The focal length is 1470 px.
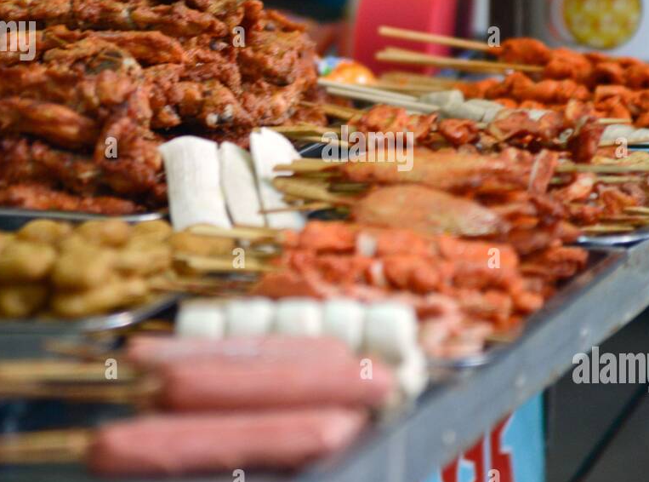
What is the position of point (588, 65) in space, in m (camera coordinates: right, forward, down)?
(0.60, 3.33, -0.40)

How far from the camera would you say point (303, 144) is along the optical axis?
280 centimetres

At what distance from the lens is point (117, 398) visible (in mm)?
1818

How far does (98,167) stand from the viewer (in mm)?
2566

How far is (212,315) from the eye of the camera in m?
1.92

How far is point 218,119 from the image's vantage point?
2.74 m

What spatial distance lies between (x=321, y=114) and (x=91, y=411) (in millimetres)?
1283

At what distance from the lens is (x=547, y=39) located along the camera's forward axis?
3797 millimetres

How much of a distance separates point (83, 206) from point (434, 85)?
1.05 m

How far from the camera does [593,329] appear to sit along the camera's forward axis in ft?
7.25

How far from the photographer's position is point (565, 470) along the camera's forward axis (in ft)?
20.1

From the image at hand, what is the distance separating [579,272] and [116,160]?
824 millimetres

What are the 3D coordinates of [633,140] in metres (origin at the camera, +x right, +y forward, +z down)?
(0.62, 2.91, -0.20)

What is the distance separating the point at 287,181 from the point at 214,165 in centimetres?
13

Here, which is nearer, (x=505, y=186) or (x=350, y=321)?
(x=350, y=321)

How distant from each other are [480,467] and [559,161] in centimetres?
68

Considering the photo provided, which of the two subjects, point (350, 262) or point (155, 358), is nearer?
point (155, 358)

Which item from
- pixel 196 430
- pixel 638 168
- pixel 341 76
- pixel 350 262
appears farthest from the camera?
pixel 341 76

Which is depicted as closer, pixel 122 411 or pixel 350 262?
pixel 122 411

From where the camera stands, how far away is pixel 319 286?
2063 mm

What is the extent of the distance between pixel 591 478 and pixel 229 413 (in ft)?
14.8

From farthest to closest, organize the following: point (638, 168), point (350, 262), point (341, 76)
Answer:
point (341, 76), point (638, 168), point (350, 262)

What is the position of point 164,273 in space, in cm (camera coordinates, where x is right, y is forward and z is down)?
(-24, 220, 5)
